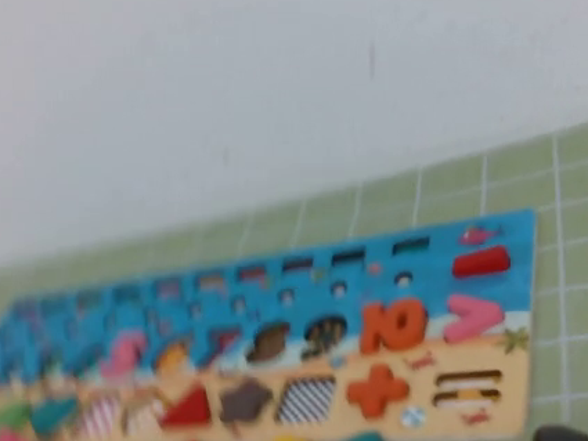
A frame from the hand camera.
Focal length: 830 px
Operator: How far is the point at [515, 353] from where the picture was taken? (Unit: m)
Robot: Maybe 0.45 meters.
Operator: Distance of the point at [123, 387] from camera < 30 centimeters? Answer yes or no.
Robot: No
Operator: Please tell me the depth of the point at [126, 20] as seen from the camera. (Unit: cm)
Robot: Looks like 64 centimeters.
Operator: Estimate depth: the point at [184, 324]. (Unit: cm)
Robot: Approximately 59 centimeters.
